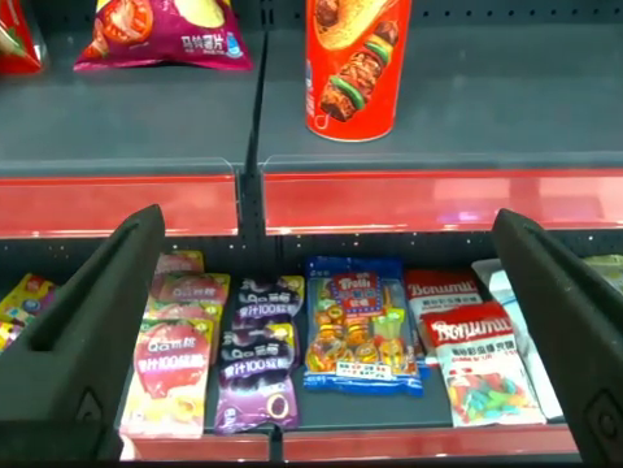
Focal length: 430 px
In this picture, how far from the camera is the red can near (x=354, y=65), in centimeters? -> 26.0 centimeters.
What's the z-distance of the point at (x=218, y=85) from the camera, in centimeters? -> 37.2 centimeters.
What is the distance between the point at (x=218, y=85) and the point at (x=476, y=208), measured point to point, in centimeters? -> 24.2 centimeters.
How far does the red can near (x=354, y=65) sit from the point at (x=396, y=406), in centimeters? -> 46.6 centimeters.
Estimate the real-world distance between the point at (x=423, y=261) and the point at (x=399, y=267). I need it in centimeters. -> 6.9 centimeters.
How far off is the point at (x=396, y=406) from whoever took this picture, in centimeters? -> 57.1 centimeters.
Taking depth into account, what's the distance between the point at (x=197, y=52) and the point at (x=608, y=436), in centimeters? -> 40.6 centimeters.
